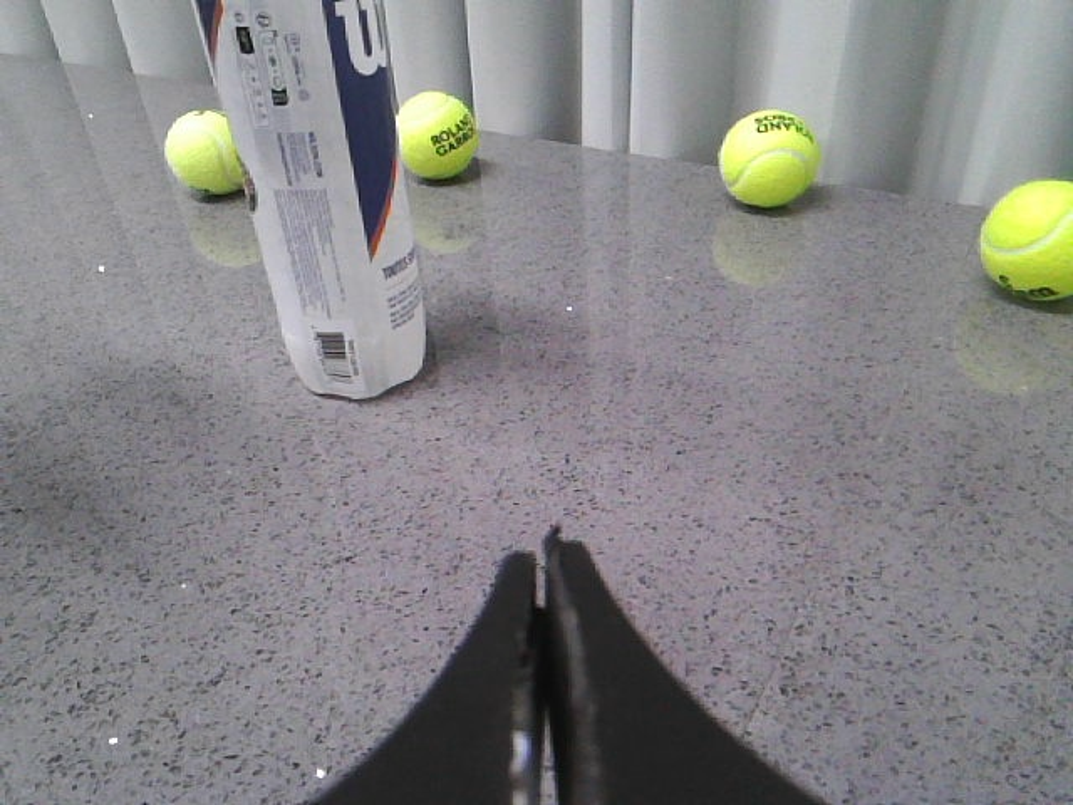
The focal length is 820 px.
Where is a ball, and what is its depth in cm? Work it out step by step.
Location: (768, 151)
Opposite edges: (744, 117), (792, 198)
Size in pixels = sqrt((792 - 744)^2 + (198 - 117)^2) = 94 px
Actual size ≈ 6.6 cm
Depth = focal length * actual size / size in pixels = 820 * 6.6 / 94 = 57.6 cm
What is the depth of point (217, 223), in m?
0.624
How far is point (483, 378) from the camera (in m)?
0.441
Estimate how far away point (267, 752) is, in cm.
26.8
